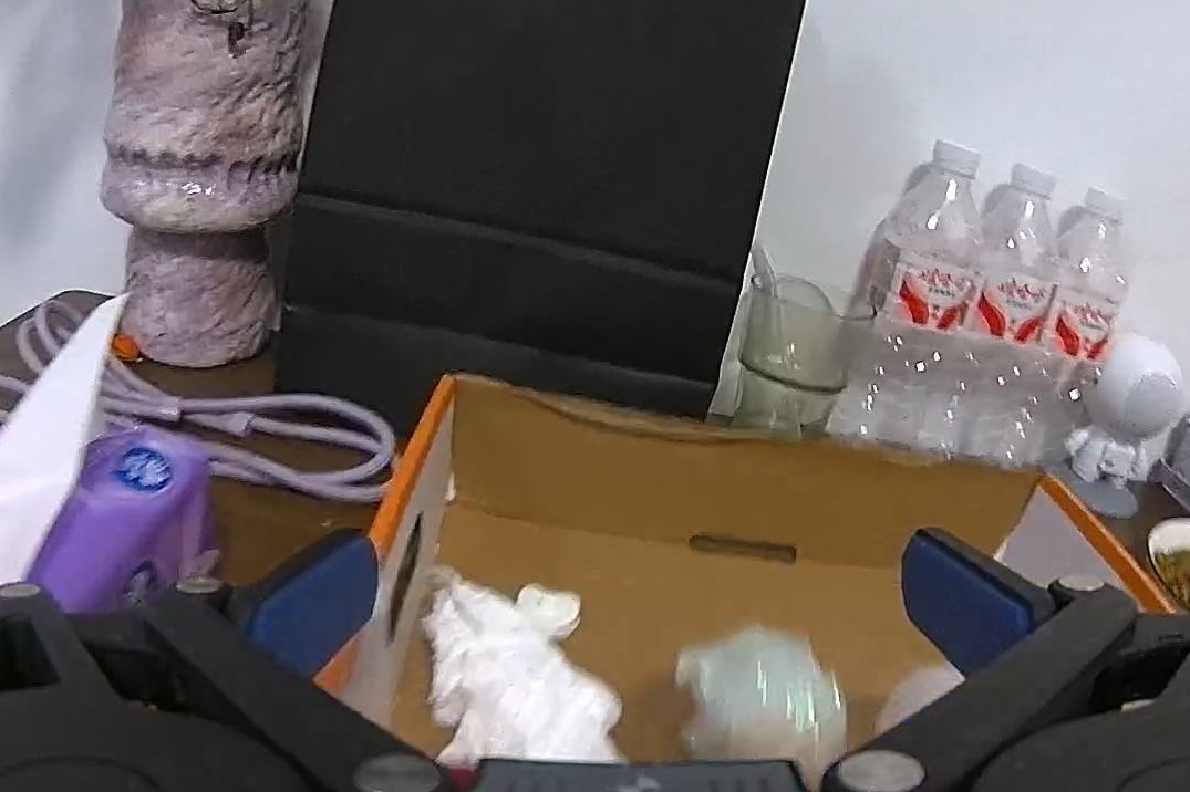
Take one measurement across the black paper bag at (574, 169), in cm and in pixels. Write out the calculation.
True size ≈ 24.9 cm
Opposite edges: (312, 117), (760, 207)
Size in the image = sqrt((760 - 312)^2 + (207 - 117)^2) = 457 px
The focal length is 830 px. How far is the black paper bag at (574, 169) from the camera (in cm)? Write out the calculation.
Distance = focal length * true size / size in the image = 830 * 24.9 / 457 = 45.2 cm
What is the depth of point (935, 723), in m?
0.067
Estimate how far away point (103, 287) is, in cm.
56.0
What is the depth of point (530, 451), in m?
0.400
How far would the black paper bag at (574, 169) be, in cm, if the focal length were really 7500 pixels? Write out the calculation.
Distance = focal length * true size / size in the image = 7500 * 24.9 / 457 = 408.6 cm
